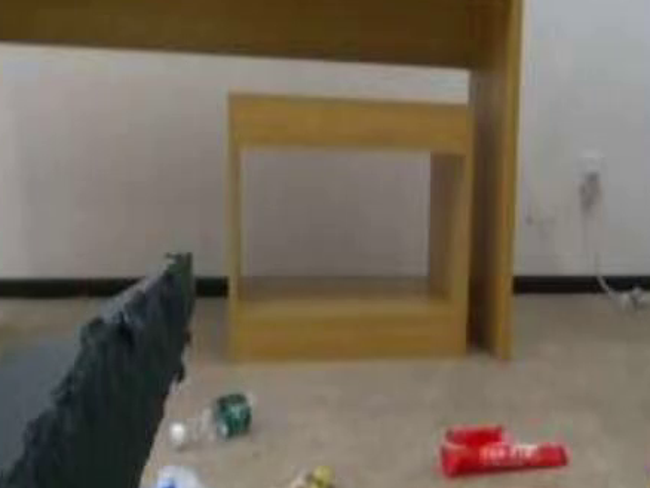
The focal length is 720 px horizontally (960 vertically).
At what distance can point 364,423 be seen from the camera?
1415 mm

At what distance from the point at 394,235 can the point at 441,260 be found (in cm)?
44.3

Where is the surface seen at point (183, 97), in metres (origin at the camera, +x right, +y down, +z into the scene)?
(-0.424, -0.339, 2.304)

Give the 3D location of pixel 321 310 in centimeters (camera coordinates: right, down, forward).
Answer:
(-0.2, 12.7, 181.1)

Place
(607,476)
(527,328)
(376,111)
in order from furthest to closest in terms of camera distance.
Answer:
(527,328), (376,111), (607,476)

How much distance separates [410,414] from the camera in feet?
4.781

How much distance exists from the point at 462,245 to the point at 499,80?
32.6 cm

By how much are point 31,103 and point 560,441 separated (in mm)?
1732

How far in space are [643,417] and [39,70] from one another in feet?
6.090

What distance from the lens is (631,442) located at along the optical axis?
1.308m

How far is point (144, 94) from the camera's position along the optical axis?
2.295 metres

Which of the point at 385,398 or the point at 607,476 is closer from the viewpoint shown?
the point at 607,476

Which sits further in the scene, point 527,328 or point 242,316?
point 527,328

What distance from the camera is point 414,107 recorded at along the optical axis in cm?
172.7

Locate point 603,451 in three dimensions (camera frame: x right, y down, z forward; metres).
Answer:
(0.532, 0.298, 1.282)

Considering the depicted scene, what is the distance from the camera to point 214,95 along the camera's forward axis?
2310mm

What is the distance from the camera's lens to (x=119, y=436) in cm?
8.7

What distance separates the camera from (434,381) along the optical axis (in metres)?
1.617

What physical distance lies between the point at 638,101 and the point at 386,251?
98.8cm

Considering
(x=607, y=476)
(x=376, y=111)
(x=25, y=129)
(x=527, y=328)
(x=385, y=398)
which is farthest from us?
(x=25, y=129)

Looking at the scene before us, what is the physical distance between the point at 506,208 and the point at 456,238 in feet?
0.475

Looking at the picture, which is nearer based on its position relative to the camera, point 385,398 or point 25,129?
point 385,398

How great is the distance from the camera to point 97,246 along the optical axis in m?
2.312
